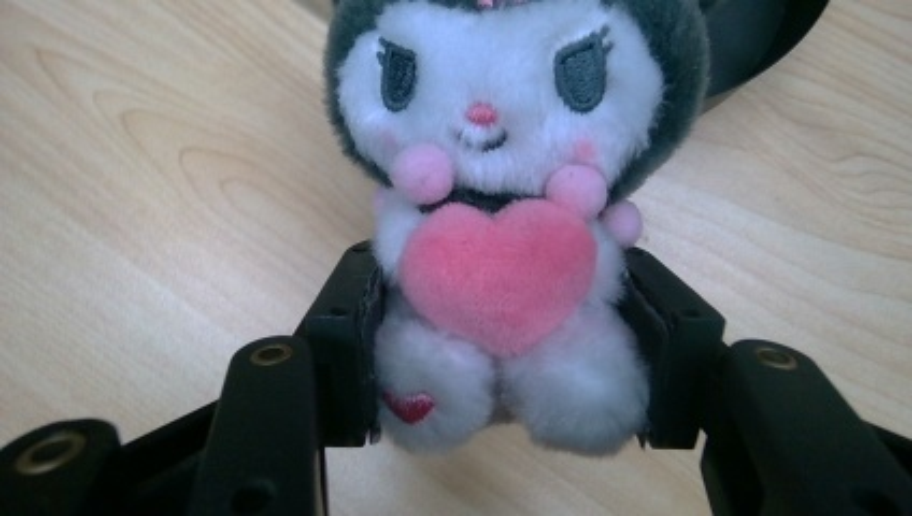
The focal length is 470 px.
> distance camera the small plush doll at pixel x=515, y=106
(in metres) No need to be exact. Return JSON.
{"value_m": 0.07}
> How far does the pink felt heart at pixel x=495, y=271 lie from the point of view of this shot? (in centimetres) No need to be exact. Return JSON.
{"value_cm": 6}
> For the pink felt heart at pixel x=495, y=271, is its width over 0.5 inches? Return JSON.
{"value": true}
